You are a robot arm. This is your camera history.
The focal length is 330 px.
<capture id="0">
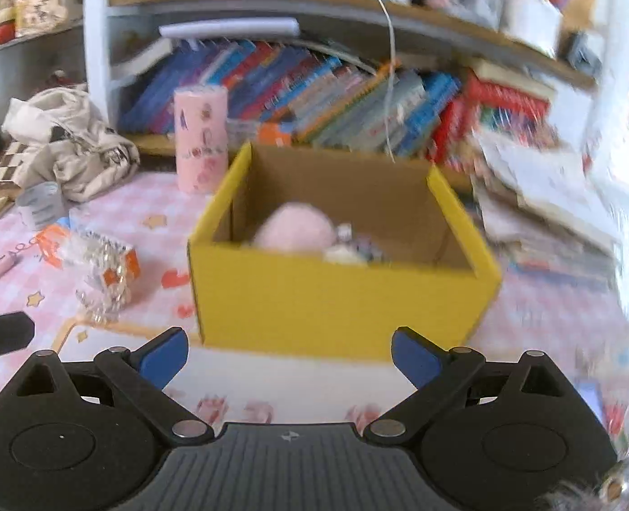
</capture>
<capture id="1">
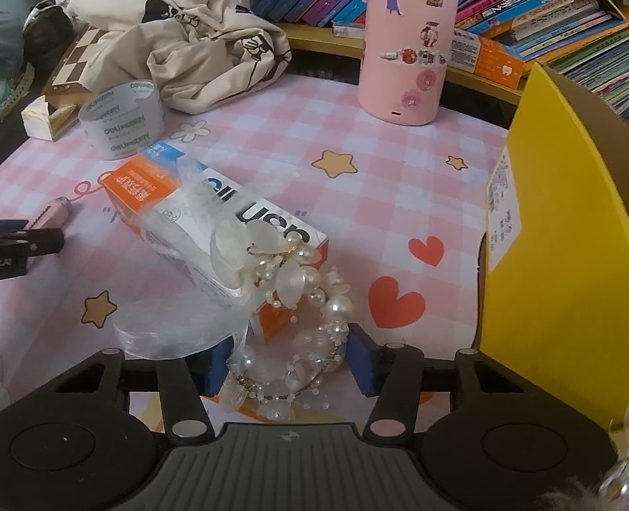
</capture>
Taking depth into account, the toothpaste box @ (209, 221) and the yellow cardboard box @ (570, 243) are 6.5 inches apart.
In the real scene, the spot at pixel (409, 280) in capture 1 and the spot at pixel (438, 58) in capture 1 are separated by 8.0 inches, point to point.
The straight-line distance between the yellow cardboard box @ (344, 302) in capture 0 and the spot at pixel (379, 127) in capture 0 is 17.8 inches.
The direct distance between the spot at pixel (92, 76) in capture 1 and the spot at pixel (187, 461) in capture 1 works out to 13.7 inches.
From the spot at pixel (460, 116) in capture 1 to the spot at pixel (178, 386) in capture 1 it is 14.6 inches.
